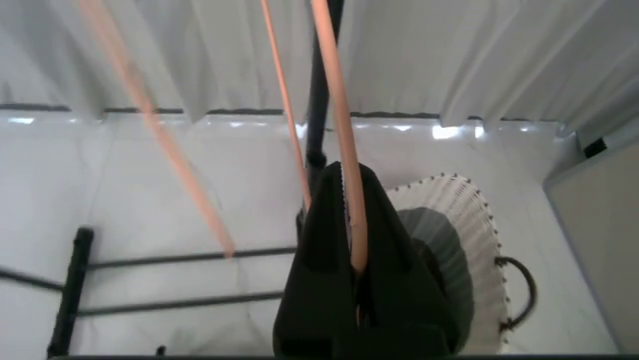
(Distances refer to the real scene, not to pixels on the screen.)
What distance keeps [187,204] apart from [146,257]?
0.21m

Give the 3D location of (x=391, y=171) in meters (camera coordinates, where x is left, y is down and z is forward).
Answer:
(-0.295, -0.037, 1.267)

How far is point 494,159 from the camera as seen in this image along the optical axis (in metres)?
1.33

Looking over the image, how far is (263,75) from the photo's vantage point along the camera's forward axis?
3.841 ft

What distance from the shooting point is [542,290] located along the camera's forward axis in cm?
109.9

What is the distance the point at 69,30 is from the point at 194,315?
0.95 m

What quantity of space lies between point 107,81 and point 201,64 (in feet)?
1.20

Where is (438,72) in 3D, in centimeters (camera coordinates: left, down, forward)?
(-44.1, -39.0, 116.0)

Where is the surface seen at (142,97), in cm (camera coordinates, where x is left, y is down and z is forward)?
(66.1, -31.8, 123.0)

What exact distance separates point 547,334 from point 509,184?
543mm

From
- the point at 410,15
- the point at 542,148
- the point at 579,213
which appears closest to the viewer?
the point at 410,15

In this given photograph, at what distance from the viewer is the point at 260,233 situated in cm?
111.4

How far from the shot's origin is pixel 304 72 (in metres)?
1.10

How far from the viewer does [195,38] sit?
1.02 m

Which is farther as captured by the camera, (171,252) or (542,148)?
(542,148)

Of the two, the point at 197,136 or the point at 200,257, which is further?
the point at 197,136

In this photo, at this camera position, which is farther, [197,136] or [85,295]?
[197,136]

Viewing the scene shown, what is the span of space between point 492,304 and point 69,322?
112.3 cm

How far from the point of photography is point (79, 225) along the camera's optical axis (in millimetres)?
1076

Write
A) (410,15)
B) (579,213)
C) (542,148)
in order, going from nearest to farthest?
(410,15) → (579,213) → (542,148)

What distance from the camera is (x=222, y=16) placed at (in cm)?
96.2

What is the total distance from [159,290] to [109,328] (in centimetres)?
16.4

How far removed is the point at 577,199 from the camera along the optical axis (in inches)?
45.22
